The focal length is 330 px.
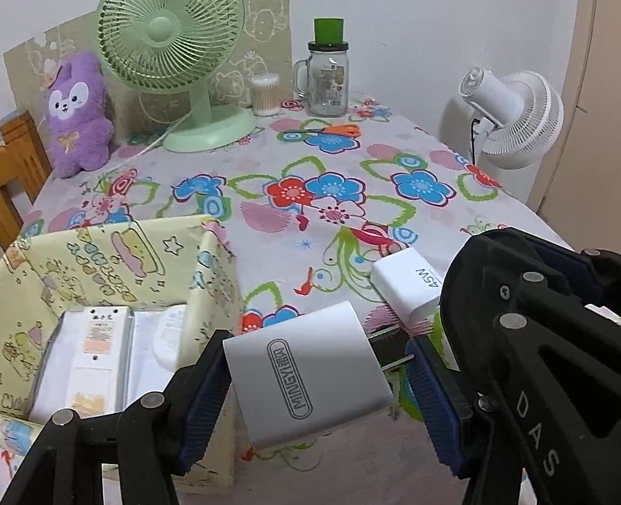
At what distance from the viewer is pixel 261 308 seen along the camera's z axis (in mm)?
267

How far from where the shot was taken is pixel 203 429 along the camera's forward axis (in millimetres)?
78

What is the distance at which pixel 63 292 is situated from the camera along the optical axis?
0.743 ft

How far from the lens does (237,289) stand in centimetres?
23.5

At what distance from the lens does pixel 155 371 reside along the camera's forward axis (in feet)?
0.70

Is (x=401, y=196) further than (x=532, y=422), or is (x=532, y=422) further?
(x=401, y=196)

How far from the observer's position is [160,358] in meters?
0.21

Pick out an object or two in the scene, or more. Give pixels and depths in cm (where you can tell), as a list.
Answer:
- white charger [308, 373]: 9.4 cm
- flowery table [316, 179]: 40.9 cm
- yellow box [23, 285]

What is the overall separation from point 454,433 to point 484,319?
0.180 ft

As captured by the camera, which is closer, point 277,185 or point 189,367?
point 189,367

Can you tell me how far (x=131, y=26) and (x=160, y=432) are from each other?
45.6 centimetres

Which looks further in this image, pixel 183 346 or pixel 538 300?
pixel 183 346

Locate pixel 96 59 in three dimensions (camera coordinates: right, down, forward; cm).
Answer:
(-39.3, -35.0, 42.4)

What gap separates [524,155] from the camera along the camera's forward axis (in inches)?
25.06

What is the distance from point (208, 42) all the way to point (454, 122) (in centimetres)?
76.1

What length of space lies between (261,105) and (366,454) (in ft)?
1.92

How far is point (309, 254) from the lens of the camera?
310 millimetres

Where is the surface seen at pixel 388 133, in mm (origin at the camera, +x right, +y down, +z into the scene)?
(130, -198, 511)
